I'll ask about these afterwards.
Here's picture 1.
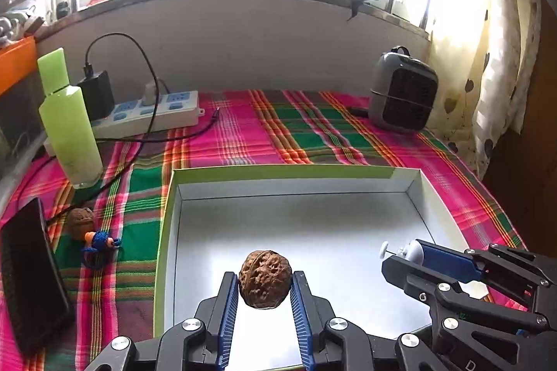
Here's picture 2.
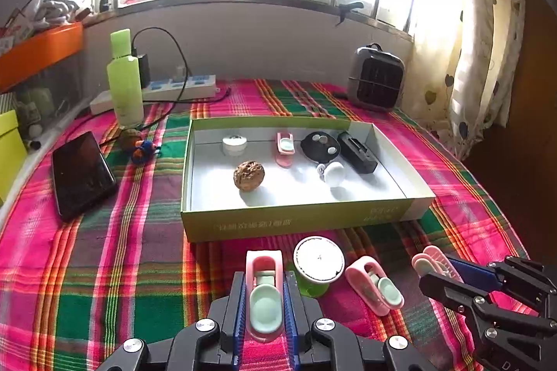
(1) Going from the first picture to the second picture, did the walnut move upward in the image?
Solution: yes
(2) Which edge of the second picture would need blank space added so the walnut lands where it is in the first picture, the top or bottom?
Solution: top
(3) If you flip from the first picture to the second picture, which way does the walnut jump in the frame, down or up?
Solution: up
